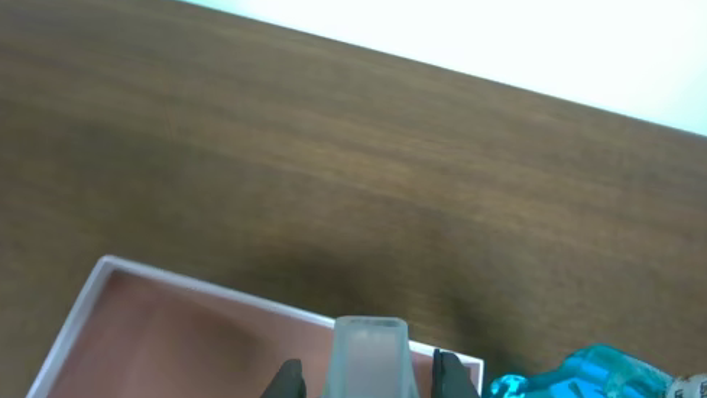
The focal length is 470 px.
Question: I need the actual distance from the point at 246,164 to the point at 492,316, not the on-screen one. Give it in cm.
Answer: About 21.5 cm apart.

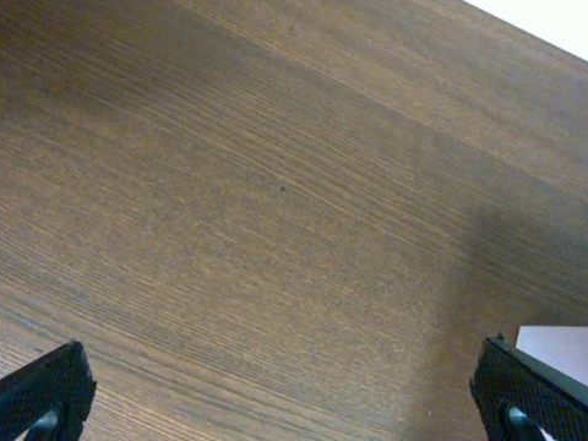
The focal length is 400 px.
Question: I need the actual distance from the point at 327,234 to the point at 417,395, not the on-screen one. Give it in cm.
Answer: About 13.0 cm apart.

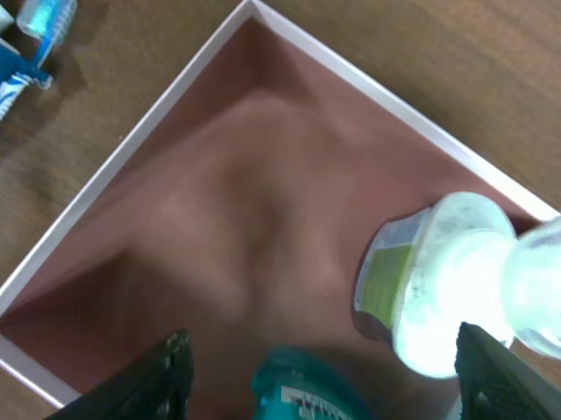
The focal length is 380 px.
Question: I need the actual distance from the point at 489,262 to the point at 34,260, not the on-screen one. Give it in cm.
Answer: About 17.8 cm apart.

